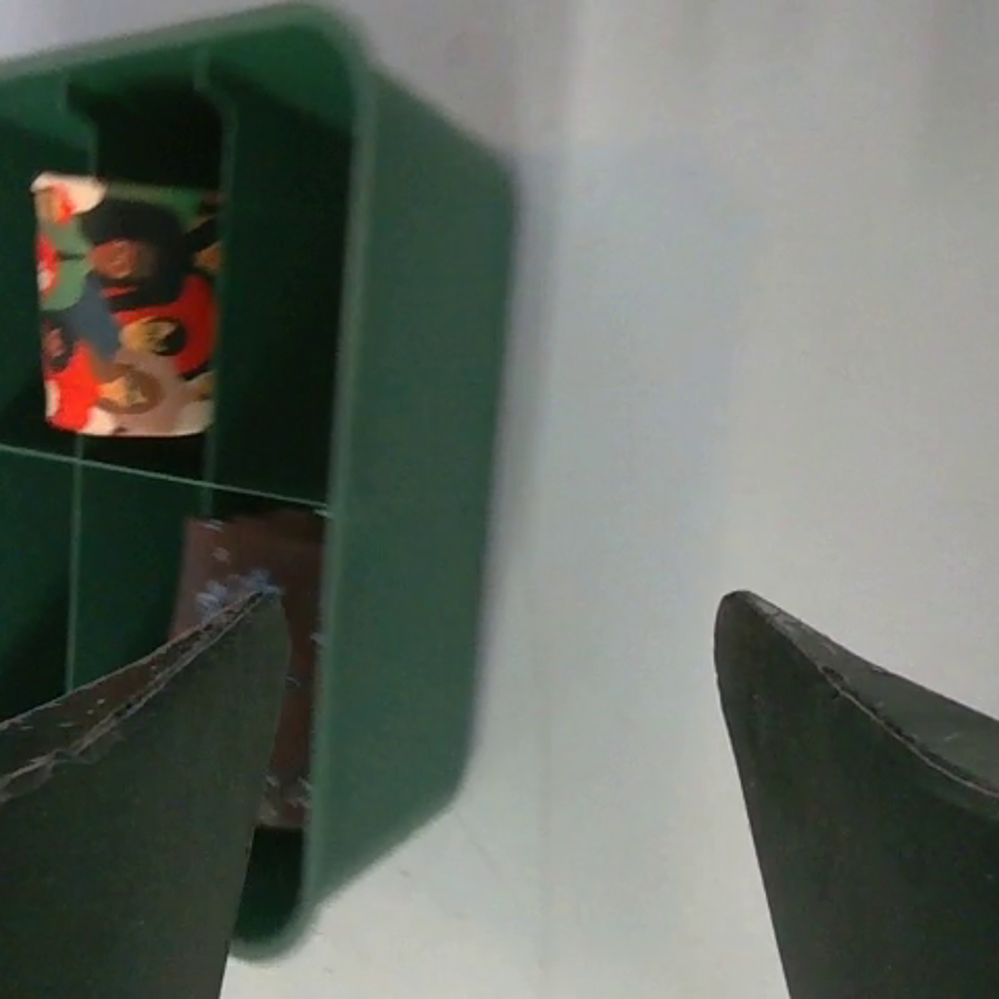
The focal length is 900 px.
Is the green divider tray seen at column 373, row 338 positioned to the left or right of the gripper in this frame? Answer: left
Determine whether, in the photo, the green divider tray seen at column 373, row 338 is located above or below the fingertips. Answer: above
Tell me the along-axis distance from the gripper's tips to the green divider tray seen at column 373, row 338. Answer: about 7.9 cm
